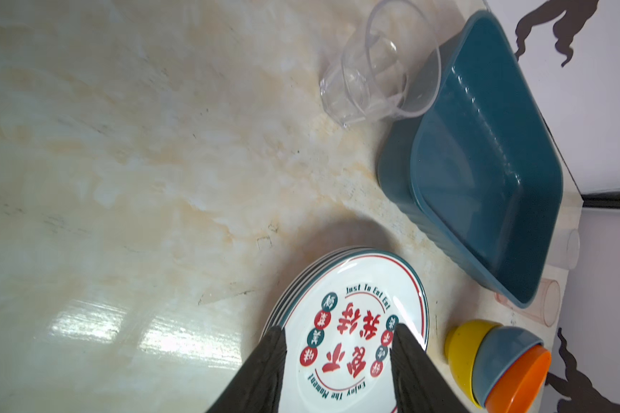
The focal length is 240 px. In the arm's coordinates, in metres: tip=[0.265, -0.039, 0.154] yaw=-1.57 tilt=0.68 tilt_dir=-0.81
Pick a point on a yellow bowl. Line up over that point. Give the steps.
Yellow bowl: at (466, 336)
Spot straight below the gripper: (250, 261)
Gap right in the picture ≈ 0.293 m
Gap up in the picture ≈ -0.133 m
Picture right, in the arm's axes = (cos(yaw), sin(yaw)) = (cos(-1.57), sin(-1.57)) = (0.001, -1.000)
Picture up, in the arm's axes = (-sin(yaw), cos(yaw)) = (1.000, 0.001)
Move = gap right · picture right + gap up · picture up = 0.293 · (0.001, -1.000) + (-0.133) · (1.000, 0.001) = (-0.133, -0.293) m
New position = tip + move = (0.265, -0.039) + (-0.133, -0.293) = (0.132, -0.332) m
Distance to move = √((-0.133)² + (-0.293)²) = 0.322 m
Lined up already (within 0.02 m)? 0.322 ≥ 0.02, so no
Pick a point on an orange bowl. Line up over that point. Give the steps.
Orange bowl: at (511, 397)
Spot straight below the gripper: (250, 261)
Gap right in the picture ≈ 0.268 m
Gap up in the picture ≈ -0.162 m
Picture right, in the arm's axes = (cos(yaw), sin(yaw)) = (cos(-1.57), sin(-1.57)) = (0.001, -1.000)
Picture up, in the arm's axes = (-sin(yaw), cos(yaw)) = (1.000, 0.001)
Move = gap right · picture right + gap up · picture up = 0.268 · (0.001, -1.000) + (-0.162) · (1.000, 0.001) = (-0.162, -0.268) m
New position = tip + move = (0.265, -0.039) + (-0.162, -0.268) = (0.103, -0.307) m
Distance to move = √((-0.162)² + (-0.268)²) = 0.313 m
Lined up already (within 0.02 m)? 0.313 ≥ 0.02, so no
